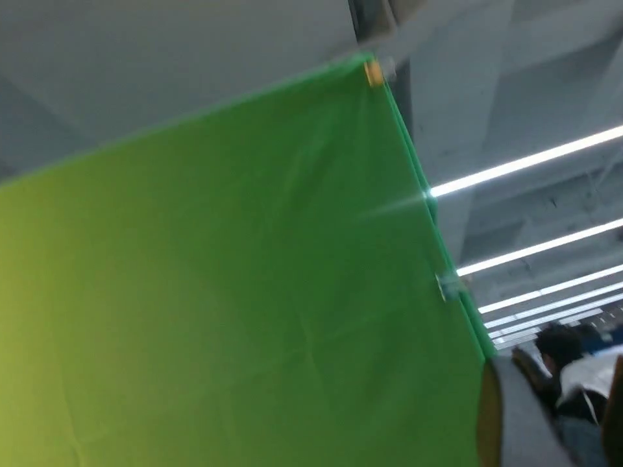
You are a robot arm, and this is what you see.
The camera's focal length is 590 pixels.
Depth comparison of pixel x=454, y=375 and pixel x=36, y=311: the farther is pixel x=36, y=311.
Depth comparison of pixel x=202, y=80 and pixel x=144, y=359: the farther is pixel x=202, y=80.
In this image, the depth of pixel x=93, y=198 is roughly 0.682 meters.
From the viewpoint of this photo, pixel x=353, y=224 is 0.603 meters away.
